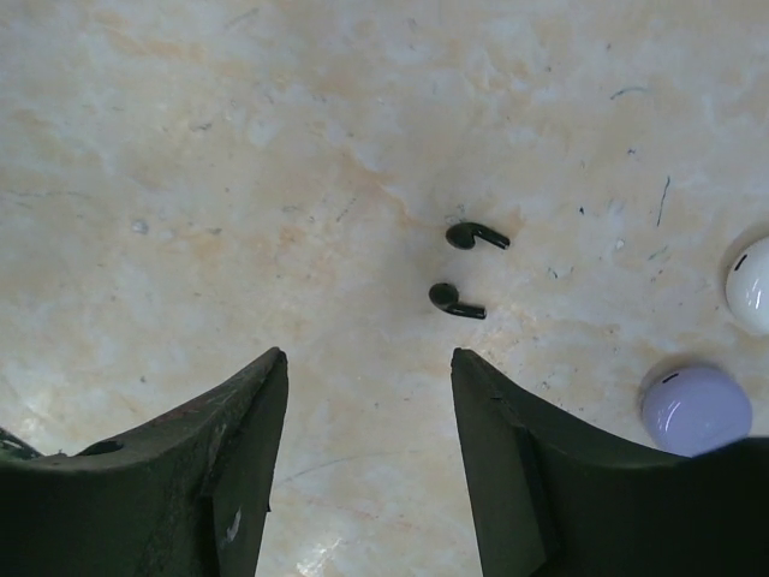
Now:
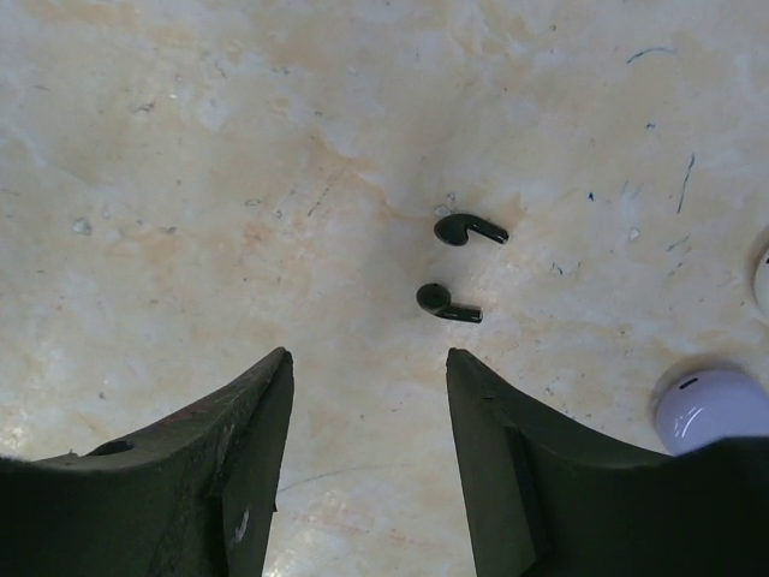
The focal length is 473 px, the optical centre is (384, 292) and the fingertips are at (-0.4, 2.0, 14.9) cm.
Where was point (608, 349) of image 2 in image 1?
[599, 346]
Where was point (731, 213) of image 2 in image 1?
[703, 227]
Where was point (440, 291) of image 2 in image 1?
[449, 289]
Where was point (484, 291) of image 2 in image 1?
[488, 291]
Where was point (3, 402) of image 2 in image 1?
[54, 383]
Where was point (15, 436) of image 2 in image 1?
[61, 416]
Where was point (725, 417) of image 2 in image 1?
[702, 411]
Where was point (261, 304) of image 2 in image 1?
[291, 299]
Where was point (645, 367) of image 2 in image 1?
[632, 364]
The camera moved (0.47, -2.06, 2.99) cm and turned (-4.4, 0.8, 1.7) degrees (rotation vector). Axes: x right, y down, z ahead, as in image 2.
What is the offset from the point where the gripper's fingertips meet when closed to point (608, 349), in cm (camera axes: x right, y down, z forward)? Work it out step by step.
Match in image 1: (599, 346)
Lens distortion: small
Without the rotation = (599, 346) rotated by (4.4, -0.8, -1.7) degrees = (591, 303)
Parallax in y = 303 - 349 = -46 px
Pixels from centre = 303 - 292 = 11 px
Depth = (focal length × move down - pixels from centre × move ahead) / parallax = (473 × (-2.06) - 11 × 2.99) / (-46) = (-974.38 - 32.89) / (-46) = -1007.27 / (-46) = 21.9 cm
Right of the camera = (x - centre x) × depth / focal length = (608 - 384) × 21.9 / 473 = 10.4 cm
Down from the camera = (y - centre y) × depth / focal length = (349 - 292) × 21.9 / 473 = 2.6 cm
Offset = (right, down, depth) - fingertips = (10.4, 2.6, 21.9) - (-0.4, 2.0, 14.9) = (10.8, 0.6, 7.0) cm
Between the fingers? no
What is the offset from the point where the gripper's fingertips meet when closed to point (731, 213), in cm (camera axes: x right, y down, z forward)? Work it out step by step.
Match in image 1: (703, 227)
Lens distortion: small
Without the rotation = (703, 227) rotated by (4.4, -0.8, -1.7) degrees = (695, 181)
Parallax in x = 695 - 731 = -36 px
Pixels from centre = 695 - 384 = 311 px
Depth = (focal length × move right - pixels from centre × move ahead) / parallax = (473 × 0.47 - 311 × 2.99) / (-36) = (222.31 - 929.89) / (-36) = -707.58 / (-36) = 19.7 cm
Right of the camera ≈ 14.7 cm
Down from the camera ≈ -3.3 cm
Offset = (right, down, depth) - fingertips = (14.7, -3.3, 19.7) - (-0.4, 2.0, 14.9) = (15.1, -5.3, 4.8) cm
Between the fingers? no
